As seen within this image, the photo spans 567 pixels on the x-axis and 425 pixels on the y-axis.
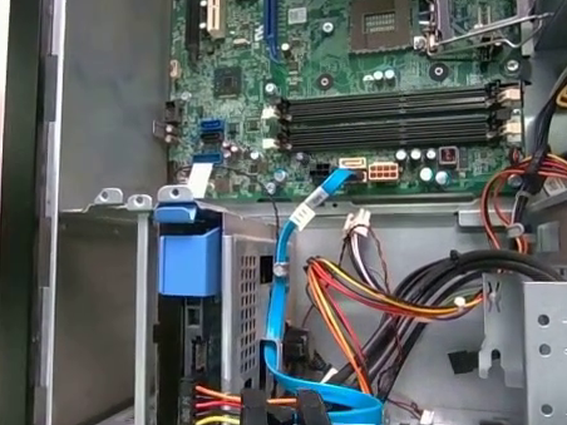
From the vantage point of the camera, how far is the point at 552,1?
0.944 ft

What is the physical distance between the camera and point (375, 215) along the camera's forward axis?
0.344 meters

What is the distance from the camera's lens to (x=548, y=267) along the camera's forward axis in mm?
233

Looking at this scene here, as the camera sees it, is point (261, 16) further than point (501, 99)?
Yes

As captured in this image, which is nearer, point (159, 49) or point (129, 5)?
point (129, 5)

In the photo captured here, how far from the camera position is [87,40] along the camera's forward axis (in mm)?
287

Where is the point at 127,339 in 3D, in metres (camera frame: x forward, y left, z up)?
(0.317, 0.102, -0.083)

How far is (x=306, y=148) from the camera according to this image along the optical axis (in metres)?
0.345

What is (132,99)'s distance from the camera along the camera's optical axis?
335mm

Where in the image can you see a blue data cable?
(279, 299)

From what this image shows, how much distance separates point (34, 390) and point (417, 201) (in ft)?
0.830

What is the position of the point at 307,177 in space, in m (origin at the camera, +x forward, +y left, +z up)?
(0.348, -0.017, 0.024)

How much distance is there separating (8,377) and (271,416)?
13.9cm

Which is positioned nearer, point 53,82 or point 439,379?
point 53,82

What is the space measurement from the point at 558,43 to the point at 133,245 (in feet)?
0.990

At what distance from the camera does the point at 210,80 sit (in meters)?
0.372

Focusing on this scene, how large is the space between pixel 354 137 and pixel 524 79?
113 mm

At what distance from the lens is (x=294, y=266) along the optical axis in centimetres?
35.3
